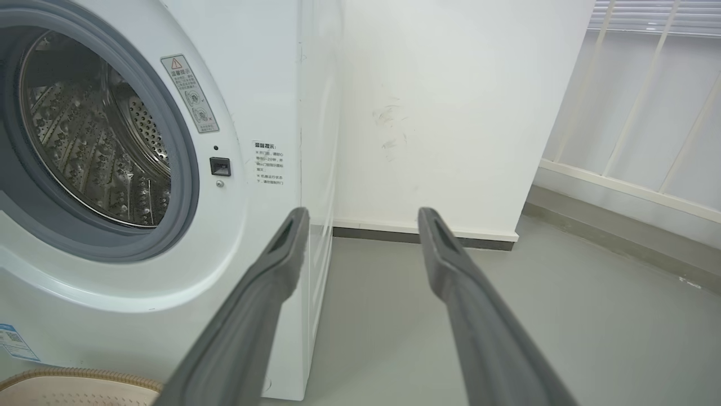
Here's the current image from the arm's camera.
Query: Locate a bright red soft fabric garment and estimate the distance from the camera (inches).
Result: Not found
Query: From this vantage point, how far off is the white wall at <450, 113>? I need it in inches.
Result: Around 34.4 inches
